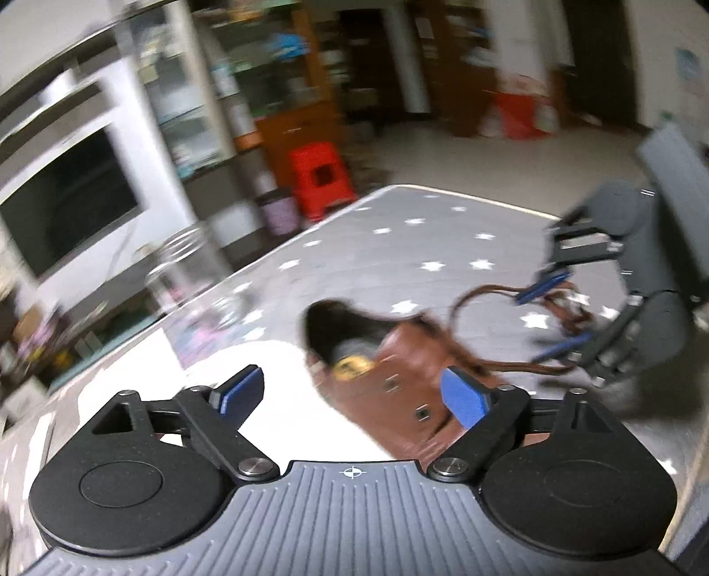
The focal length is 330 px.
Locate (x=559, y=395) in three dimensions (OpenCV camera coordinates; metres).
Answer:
(0.180, 0.092, 0.236)

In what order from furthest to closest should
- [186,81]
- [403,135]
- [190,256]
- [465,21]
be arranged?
[403,135]
[465,21]
[186,81]
[190,256]

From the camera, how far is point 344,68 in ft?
12.719

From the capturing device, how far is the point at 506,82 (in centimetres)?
316.6

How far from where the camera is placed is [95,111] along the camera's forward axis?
1.420m

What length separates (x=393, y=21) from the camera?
3633 millimetres

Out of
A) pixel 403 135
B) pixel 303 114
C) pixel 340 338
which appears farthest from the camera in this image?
pixel 403 135

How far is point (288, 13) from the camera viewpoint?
196.6 centimetres

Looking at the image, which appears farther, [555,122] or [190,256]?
[555,122]

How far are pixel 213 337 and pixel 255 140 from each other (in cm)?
196.7

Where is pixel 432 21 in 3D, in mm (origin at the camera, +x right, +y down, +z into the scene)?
(946, -3165, 2846)

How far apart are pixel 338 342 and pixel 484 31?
4.469m

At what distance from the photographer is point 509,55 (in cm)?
291.6

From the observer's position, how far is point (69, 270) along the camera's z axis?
1.703 metres

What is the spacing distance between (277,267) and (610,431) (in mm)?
527

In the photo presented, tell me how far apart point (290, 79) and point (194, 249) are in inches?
101.93

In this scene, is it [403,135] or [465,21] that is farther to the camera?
[403,135]

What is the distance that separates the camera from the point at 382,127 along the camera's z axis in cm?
453.4

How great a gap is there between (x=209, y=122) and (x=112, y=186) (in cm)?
81.8

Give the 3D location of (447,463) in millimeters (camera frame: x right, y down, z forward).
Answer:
(20, 36, 60)

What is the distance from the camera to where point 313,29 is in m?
2.062

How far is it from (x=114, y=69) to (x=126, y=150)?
0.598 meters
